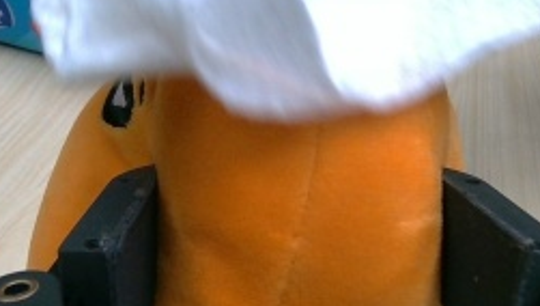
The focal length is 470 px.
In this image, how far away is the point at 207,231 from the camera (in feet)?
0.27

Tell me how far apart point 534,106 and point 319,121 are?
248 mm

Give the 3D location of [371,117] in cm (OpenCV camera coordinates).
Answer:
(1.8, -0.6, 8.4)

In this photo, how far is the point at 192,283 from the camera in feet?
0.27

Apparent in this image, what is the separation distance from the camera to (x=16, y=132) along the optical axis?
0.25m

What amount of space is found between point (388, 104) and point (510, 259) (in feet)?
0.10

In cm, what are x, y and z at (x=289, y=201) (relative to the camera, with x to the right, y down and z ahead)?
(0.3, 0.8, 7.9)

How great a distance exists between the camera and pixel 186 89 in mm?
84

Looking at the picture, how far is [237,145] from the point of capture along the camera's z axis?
8.1 centimetres

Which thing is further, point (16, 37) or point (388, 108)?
point (16, 37)

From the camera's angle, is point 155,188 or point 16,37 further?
point 16,37

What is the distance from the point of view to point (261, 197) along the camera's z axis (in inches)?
3.12

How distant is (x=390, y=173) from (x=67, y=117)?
0.22 m

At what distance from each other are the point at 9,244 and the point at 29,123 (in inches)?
3.20

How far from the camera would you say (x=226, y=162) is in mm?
81

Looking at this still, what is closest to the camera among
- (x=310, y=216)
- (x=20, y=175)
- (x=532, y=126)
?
(x=310, y=216)

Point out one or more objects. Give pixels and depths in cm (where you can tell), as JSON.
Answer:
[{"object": "white tissue", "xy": [280, 18]}, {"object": "orange plush toy", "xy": [291, 266], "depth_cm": 7.8}]

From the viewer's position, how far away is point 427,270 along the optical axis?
0.08 metres
